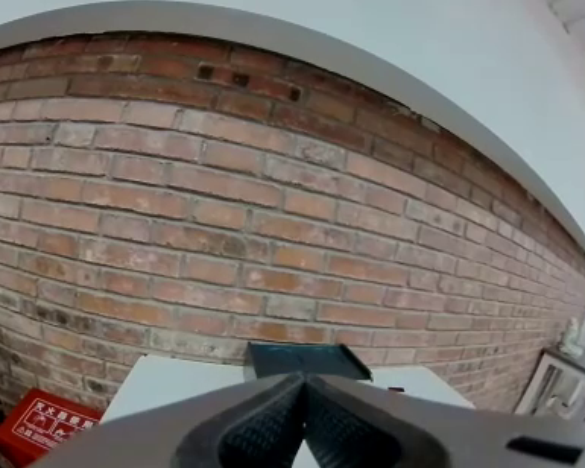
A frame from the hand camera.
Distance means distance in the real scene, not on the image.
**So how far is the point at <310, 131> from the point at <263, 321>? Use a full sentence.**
A string stretched from the point at <310, 131> to the point at <263, 321> would measure 0.432 metres.

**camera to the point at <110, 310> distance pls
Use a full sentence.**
The image puts the point at <110, 310> at a depth of 0.415 metres.

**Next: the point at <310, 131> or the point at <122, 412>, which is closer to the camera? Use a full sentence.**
For the point at <310, 131> versus the point at <122, 412>, closer to the camera is the point at <122, 412>.

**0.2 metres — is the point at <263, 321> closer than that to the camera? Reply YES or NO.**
NO

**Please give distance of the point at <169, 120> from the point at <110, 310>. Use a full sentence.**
distance from the point at <169, 120> to the point at <110, 310> is roughly 0.425 metres

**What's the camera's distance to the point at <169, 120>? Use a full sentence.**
The point at <169, 120> sits 0.426 metres from the camera.

